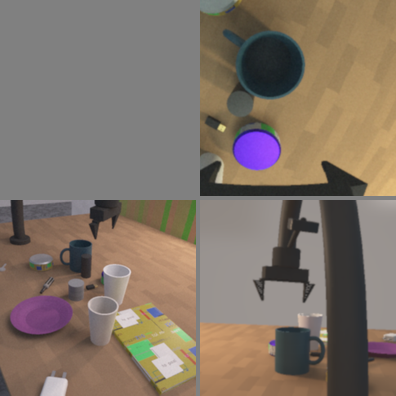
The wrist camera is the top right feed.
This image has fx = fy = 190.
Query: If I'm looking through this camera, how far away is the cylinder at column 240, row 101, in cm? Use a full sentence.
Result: Along the camera's viewing axis, the cylinder at column 240, row 101 is 23.9cm out.
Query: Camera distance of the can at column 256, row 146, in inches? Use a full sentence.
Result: Relative to the camera, the can at column 256, row 146 sits at a depth of 12.1in.
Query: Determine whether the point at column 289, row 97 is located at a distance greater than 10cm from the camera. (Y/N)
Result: Y
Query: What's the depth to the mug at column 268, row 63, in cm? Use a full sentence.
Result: The mug at column 268, row 63 has a depth from the camera of 30.4cm.
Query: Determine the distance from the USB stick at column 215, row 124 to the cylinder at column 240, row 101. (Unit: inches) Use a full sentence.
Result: Measured point to point, the USB stick at column 215, row 124 and the cylinder at column 240, row 101 are 4.2in apart.
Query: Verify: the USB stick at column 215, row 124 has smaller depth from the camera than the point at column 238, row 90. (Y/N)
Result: N
